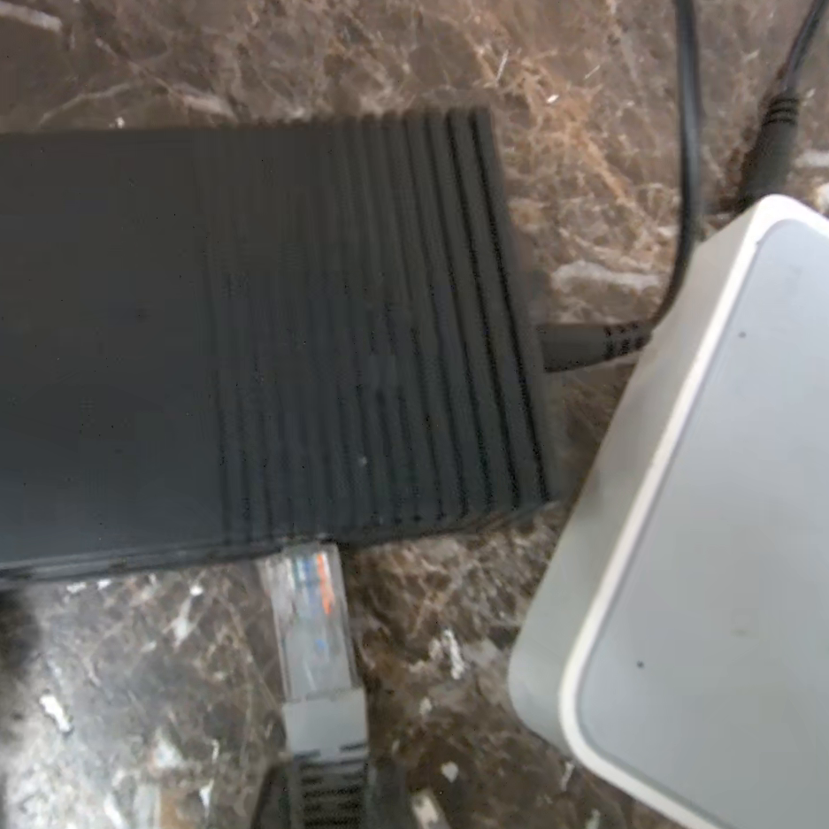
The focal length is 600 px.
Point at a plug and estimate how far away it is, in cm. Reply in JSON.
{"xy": [304, 610], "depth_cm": 9.5}
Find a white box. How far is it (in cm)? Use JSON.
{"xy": [800, 556], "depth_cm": 10.1}
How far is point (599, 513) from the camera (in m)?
0.11
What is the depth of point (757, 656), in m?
0.10
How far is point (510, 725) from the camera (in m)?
0.11
